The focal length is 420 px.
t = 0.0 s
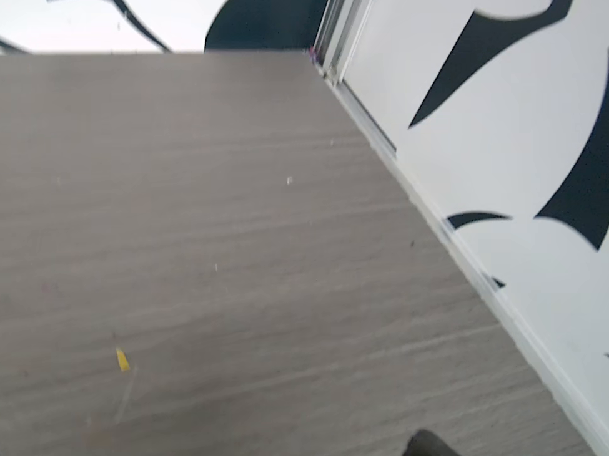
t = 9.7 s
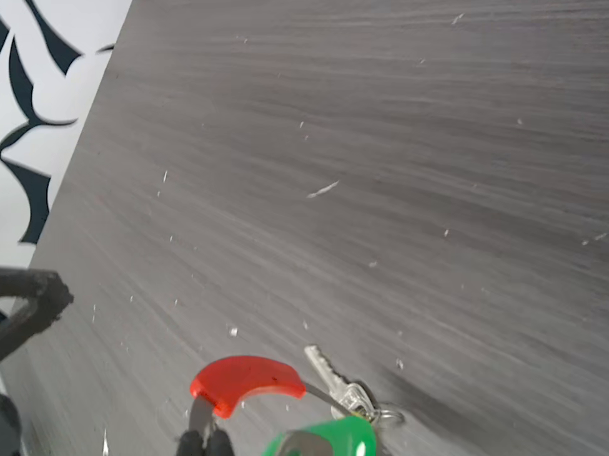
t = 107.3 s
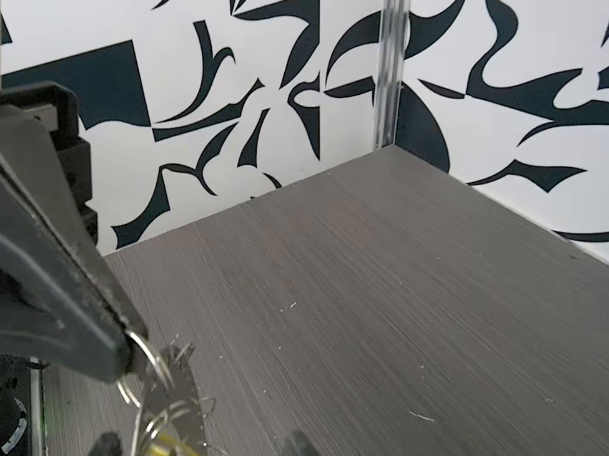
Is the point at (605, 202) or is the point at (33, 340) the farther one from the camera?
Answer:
It would be the point at (605, 202).
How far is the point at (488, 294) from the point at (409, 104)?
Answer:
Straight line: 16.2 inches.
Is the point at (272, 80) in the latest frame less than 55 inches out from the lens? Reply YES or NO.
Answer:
YES
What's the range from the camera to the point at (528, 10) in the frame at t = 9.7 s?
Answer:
It's roughly 10.2 inches from the lens.
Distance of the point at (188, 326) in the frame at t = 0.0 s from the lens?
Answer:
Maybe 9.1 inches.
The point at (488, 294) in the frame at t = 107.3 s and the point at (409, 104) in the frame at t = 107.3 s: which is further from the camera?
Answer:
The point at (409, 104) in the frame at t = 107.3 s is further.
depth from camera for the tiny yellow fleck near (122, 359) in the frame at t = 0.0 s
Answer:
Maybe 8.1 inches.
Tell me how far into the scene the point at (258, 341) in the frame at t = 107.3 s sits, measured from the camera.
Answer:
Its depth is about 20.9 inches.
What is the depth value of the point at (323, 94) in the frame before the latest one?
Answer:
About 12.6 inches.
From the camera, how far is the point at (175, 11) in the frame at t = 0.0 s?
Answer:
It's 16.6 inches away.
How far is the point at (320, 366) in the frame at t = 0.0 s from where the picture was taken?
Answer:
9.7 inches, roughly.
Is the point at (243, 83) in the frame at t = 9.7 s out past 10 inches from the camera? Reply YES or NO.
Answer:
YES
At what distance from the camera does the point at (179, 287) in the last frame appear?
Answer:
About 23.5 inches from the camera.
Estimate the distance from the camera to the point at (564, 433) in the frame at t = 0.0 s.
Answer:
The camera is 10.7 inches from the point at (564, 433) in the frame at t = 0.0 s.
